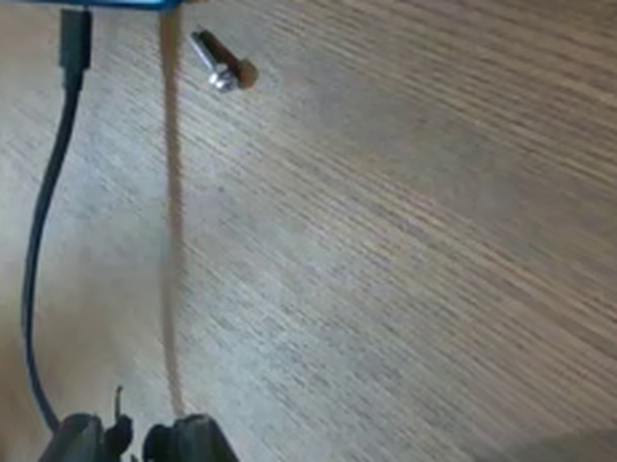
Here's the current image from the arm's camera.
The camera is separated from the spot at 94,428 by 8.6 centimeters.
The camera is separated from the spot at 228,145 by 24.8 centimeters.
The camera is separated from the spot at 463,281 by 20.1 centimeters.
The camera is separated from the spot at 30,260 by 34.2 centimeters.
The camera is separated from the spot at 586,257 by 18.0 centimeters.
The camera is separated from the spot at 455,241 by 20.0 centimeters.
